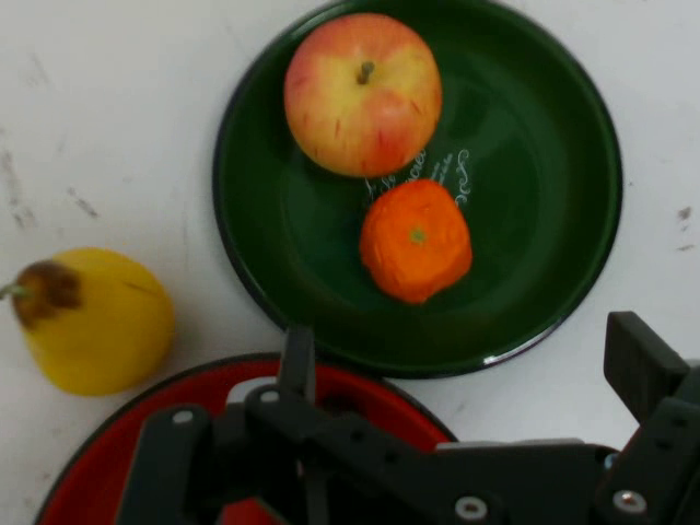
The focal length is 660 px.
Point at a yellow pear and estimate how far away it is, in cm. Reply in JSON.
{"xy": [93, 324], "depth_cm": 30.2}
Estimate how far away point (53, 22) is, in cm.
41.8
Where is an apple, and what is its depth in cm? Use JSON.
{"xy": [364, 93], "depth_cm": 32.3}
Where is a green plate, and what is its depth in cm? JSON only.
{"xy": [547, 142], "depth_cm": 38.3}
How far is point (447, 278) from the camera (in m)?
0.34
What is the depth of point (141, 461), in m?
0.11
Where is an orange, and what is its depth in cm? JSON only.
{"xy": [416, 241], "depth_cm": 33.1}
